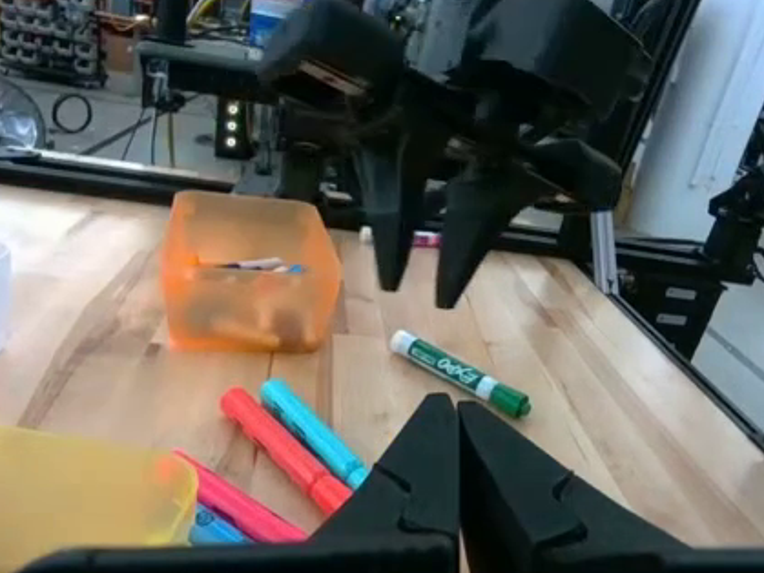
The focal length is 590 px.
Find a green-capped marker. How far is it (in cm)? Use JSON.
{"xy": [505, 398], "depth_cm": 42.1}
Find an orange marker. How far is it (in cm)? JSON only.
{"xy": [327, 491], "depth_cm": 30.8}
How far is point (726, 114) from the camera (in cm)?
321.8
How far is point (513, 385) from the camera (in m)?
0.463
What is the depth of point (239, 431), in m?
0.353
